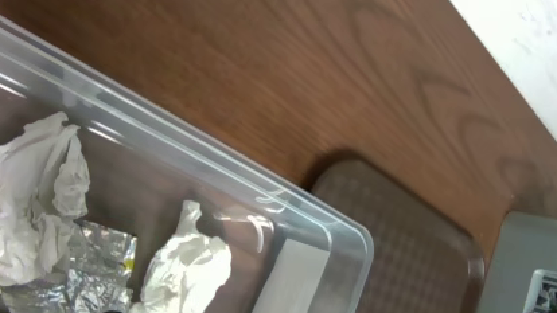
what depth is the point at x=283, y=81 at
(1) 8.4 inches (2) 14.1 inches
2
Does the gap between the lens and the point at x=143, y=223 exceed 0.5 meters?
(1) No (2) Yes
1
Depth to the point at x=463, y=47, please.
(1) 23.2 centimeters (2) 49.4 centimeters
2
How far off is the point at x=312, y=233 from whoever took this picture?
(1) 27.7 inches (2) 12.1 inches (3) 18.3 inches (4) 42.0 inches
2
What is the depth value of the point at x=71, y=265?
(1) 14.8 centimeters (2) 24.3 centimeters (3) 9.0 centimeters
2
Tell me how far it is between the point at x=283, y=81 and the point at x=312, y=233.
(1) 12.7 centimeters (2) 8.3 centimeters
1
